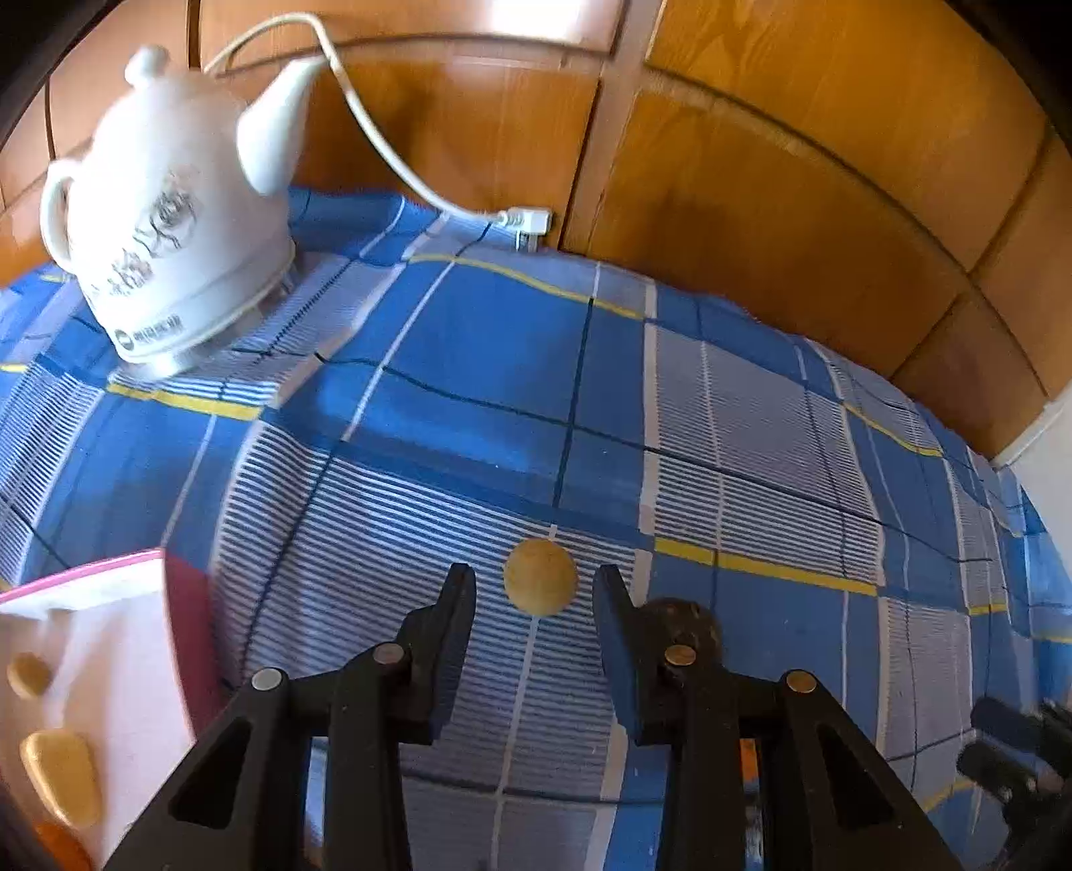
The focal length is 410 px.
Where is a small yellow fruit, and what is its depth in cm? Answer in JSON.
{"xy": [537, 573], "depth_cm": 13.4}
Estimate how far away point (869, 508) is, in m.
0.207
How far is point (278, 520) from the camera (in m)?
0.129
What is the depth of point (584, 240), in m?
0.294
